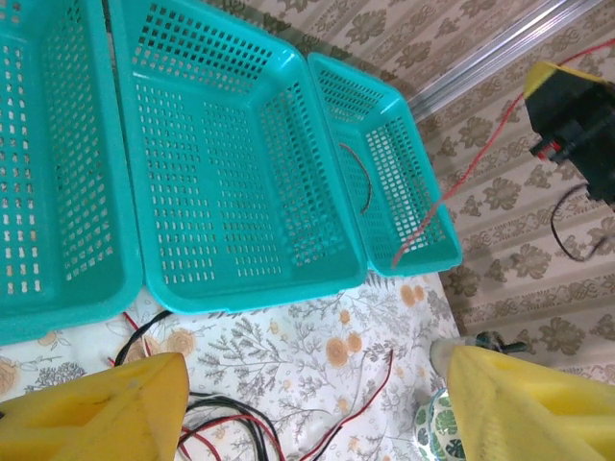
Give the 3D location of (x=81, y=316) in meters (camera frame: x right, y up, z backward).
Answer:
(-0.148, -0.055, -0.240)

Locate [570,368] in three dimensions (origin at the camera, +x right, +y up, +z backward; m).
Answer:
(0.461, -0.244, -0.657)

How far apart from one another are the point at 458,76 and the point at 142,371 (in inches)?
33.25

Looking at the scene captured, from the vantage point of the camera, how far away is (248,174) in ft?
1.716

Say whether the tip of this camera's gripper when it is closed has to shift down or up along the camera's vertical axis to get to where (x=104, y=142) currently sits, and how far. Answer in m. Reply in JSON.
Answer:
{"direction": "up", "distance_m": 0.105}

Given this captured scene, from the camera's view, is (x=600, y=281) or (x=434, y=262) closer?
(x=434, y=262)

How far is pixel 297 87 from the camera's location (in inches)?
20.69

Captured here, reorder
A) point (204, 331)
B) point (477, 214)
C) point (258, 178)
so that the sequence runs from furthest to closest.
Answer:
point (477, 214)
point (258, 178)
point (204, 331)

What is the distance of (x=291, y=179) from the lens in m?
0.522

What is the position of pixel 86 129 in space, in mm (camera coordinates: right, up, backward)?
(-189, 86, -313)

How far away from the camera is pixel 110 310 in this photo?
0.828ft

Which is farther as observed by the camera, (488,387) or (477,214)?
(477,214)

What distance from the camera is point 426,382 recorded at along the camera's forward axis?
617mm

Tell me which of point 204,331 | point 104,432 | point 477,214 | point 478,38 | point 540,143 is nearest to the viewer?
point 104,432

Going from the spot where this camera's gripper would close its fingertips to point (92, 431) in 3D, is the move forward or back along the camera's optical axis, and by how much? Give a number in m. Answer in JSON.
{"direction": "back", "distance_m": 0.034}

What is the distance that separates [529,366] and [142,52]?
499 millimetres

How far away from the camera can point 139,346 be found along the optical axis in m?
0.354

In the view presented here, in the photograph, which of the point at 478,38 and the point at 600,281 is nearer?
the point at 600,281

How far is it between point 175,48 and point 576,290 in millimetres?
738

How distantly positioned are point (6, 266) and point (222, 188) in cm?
23.9

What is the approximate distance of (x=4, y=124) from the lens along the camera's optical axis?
1.122 ft

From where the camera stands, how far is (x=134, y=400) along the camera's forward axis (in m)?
0.069

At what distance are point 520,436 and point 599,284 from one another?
0.725 metres

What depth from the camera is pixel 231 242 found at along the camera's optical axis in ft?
1.517

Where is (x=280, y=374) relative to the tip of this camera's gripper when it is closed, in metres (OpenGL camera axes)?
(-0.038, -0.135, -0.349)

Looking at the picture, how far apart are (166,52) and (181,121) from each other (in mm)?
83

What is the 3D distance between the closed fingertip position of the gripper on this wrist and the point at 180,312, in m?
0.217
